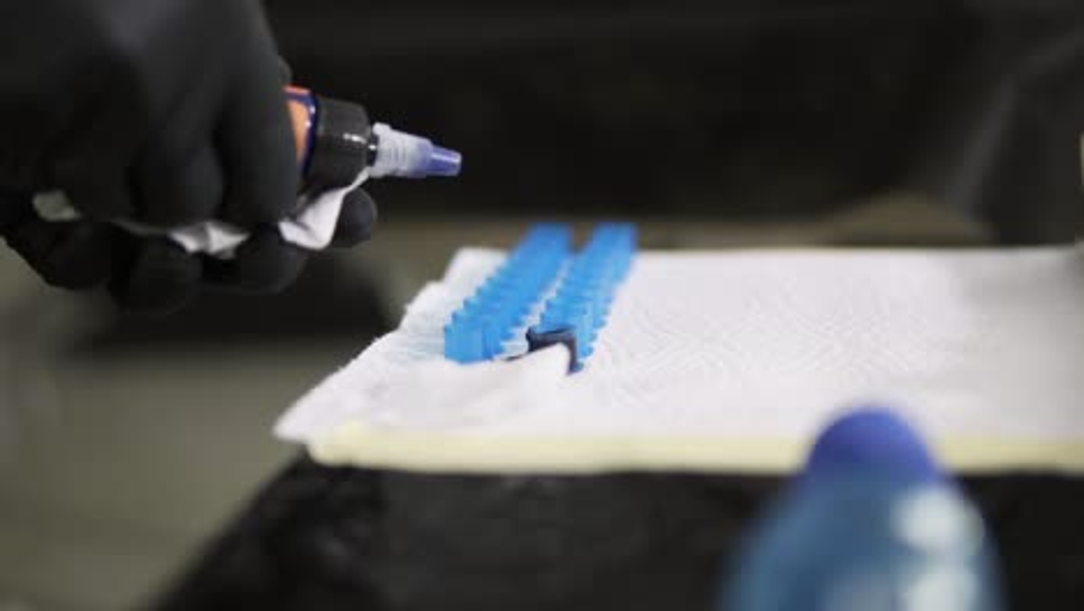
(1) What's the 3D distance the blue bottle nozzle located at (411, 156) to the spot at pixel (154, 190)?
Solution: 9.8 cm
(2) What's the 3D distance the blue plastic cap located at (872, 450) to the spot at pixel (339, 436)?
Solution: 16.2 cm
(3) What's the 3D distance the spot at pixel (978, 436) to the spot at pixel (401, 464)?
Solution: 15.0 cm
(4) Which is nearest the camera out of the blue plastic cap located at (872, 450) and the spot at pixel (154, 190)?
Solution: the blue plastic cap located at (872, 450)
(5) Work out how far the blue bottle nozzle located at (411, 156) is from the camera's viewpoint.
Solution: 56.2 cm
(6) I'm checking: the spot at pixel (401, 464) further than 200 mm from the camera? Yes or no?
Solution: yes
